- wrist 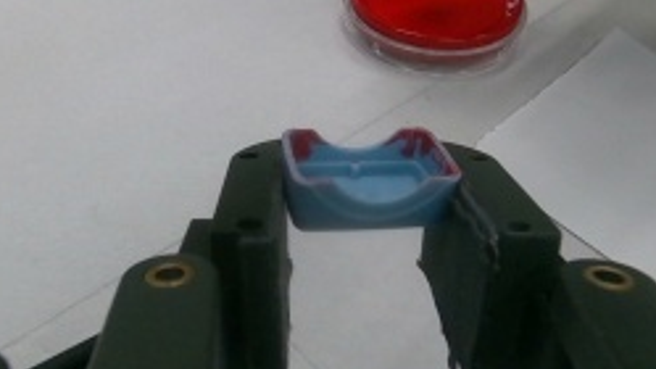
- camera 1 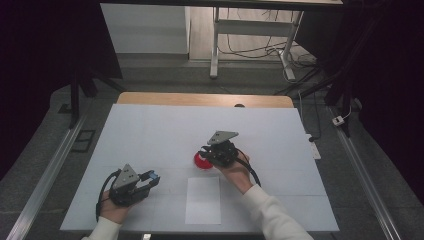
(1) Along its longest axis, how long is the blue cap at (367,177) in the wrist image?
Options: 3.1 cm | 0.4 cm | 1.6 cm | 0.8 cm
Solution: 3.1 cm
